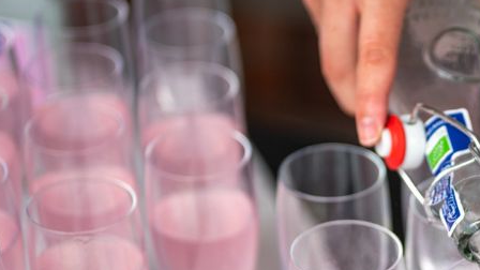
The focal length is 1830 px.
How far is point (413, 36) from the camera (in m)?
0.898
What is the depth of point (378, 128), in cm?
83.8
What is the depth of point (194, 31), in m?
1.072
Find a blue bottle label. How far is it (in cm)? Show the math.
Pixel: (443, 159)
Edges: (446, 231), (447, 110)
Apparent size = √((447 − 446)² + (231 − 110)²) = 121 px
Actual size ≈ 5.2 cm
Distance = focal length × actual size ÷ apparent size = 1830 × 5.2 ÷ 121 = 78.6 cm
